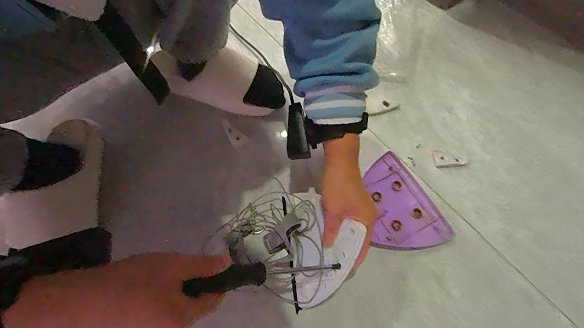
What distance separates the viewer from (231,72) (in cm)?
49.7

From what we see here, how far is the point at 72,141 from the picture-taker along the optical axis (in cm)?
48.6

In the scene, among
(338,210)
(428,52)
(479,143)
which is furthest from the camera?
(428,52)

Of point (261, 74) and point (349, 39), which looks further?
point (261, 74)

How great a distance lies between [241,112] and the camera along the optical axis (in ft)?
1.68

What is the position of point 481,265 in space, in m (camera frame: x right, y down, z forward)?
(0.280, 0.150, 0.413)

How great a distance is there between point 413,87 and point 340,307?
425 millimetres

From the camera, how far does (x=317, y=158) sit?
0.47m

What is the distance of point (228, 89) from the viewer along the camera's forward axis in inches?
19.91

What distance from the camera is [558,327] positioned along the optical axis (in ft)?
1.25

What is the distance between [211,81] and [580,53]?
78.9cm

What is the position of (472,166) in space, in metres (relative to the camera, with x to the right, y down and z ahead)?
(0.311, 0.004, 0.480)

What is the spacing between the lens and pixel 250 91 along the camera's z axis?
0.50 m

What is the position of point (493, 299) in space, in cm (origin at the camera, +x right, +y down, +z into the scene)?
(28.5, 19.1, 39.5)

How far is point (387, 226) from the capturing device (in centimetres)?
42.3

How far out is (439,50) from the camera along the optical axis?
1.960 ft

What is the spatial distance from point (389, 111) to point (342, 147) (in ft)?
0.83

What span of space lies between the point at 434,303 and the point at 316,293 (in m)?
0.17

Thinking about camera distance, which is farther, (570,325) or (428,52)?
(428,52)

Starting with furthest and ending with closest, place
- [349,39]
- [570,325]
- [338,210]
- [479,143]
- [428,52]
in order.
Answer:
[428,52] > [479,143] > [570,325] > [338,210] > [349,39]

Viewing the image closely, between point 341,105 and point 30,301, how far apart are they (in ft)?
1.02

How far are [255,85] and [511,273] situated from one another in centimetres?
50.2

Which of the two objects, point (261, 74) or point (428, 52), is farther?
point (428, 52)
